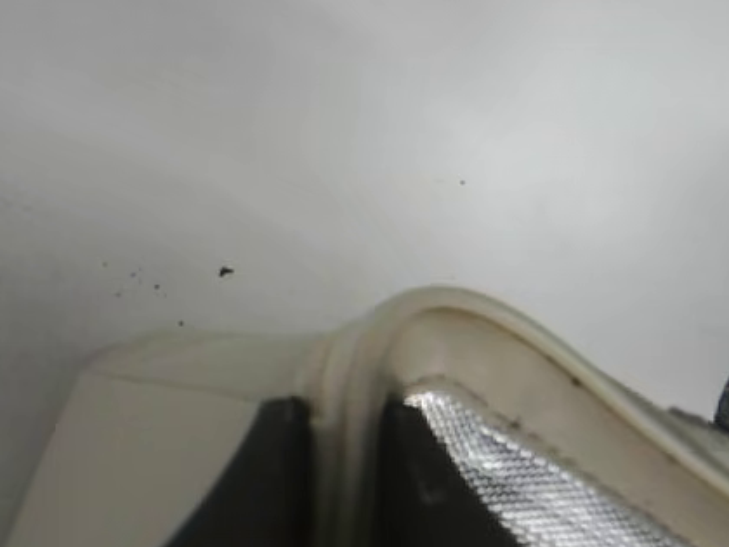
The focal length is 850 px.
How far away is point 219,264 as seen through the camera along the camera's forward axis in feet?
0.847

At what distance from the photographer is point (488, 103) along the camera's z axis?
1.012ft

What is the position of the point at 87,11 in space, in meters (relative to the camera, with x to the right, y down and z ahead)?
(-0.082, -0.078, 0.247)

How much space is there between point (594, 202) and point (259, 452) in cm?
25.0

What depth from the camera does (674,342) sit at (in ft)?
1.102

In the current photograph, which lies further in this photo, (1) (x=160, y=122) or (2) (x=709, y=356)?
(2) (x=709, y=356)

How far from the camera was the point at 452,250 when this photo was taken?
296 mm

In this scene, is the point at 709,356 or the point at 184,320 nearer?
the point at 184,320

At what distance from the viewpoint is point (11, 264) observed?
0.761 feet

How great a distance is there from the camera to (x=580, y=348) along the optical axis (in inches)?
12.47

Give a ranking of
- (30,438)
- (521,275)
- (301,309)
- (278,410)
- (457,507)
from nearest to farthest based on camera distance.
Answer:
1. (457,507)
2. (278,410)
3. (30,438)
4. (301,309)
5. (521,275)

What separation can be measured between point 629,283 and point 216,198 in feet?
0.534

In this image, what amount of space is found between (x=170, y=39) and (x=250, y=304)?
0.086 m

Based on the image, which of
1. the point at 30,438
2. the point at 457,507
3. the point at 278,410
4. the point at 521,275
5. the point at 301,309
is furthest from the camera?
the point at 521,275

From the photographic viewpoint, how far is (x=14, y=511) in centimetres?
22.7

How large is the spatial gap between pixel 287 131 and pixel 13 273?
9.5cm

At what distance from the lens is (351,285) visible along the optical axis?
10.93 inches

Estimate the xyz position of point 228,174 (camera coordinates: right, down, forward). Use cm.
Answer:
(-4.2, -3.1, 26.2)

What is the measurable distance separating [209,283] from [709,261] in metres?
0.205

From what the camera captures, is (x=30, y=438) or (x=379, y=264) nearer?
(x=30, y=438)

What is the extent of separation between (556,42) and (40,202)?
0.199 meters

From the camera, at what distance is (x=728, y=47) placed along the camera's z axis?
0.366m

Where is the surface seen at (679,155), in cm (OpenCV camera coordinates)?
(12.5, -4.7, 34.7)
